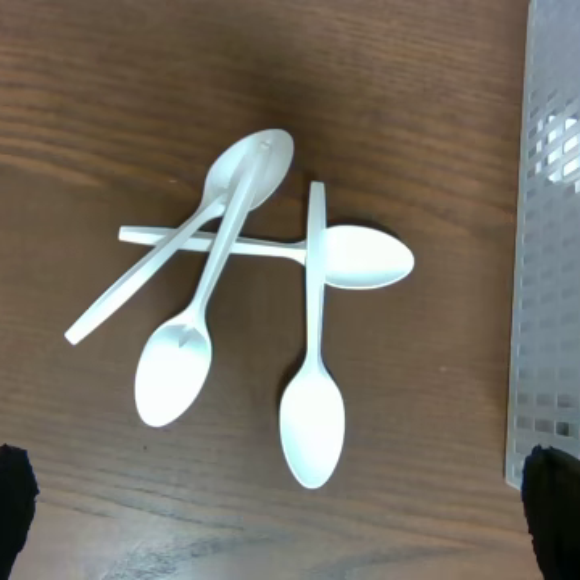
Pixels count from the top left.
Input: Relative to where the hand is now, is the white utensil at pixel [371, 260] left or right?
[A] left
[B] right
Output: [B]
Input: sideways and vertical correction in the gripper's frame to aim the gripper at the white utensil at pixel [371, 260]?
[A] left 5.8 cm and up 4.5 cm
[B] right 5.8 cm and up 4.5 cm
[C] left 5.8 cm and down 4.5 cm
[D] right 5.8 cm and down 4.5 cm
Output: [D]
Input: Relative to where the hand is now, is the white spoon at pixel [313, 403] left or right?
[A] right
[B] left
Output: [A]
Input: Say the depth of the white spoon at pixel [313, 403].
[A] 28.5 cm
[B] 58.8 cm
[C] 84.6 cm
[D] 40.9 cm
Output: [A]
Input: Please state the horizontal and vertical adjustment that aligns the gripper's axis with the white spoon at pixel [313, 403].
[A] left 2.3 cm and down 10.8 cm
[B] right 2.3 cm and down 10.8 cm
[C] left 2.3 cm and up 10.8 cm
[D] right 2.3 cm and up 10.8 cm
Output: [B]
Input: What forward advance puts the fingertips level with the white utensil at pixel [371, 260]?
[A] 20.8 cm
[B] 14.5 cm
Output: [A]
